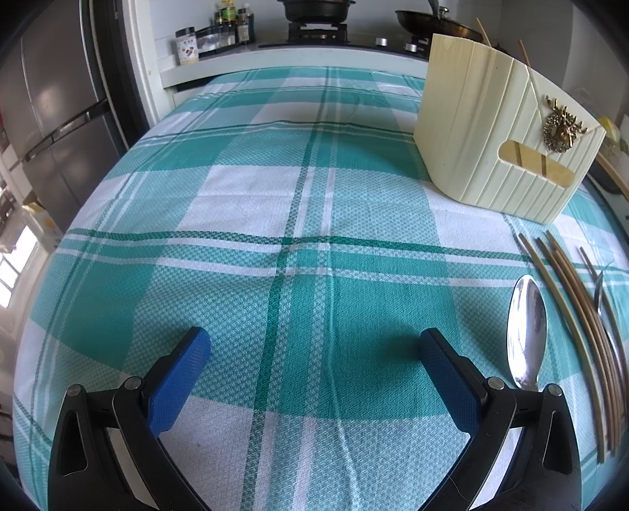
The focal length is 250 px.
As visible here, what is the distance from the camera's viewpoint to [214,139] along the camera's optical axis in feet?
0.764

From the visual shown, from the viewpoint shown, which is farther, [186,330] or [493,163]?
[493,163]

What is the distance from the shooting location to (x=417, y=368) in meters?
0.101

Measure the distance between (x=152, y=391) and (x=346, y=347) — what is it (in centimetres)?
8.4

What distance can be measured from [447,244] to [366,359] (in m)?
0.094

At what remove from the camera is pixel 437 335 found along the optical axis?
95 mm

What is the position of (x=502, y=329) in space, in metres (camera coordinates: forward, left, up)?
(0.110, -0.111, -0.043)

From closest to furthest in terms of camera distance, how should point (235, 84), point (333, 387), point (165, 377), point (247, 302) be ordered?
point (165, 377) < point (333, 387) < point (247, 302) < point (235, 84)

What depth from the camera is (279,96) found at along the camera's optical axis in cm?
32.1

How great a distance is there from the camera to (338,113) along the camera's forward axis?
271 mm

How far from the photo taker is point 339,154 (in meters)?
0.206

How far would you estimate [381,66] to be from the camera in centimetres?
43.9

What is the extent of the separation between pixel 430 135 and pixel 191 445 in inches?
10.74

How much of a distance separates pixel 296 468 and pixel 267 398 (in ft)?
0.115

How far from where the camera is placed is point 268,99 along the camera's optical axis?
31.0 cm

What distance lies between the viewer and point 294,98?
0.310 meters

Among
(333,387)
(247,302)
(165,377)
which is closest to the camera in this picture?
(165,377)

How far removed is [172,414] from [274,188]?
0.156 metres

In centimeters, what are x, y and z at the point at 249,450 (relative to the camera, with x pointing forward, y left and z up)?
(7.8, 2.8, -8.3)

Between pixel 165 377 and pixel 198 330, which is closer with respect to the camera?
pixel 165 377

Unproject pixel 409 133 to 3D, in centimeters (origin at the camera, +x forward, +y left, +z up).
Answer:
(24.5, -10.9, 14.0)

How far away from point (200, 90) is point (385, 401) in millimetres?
582
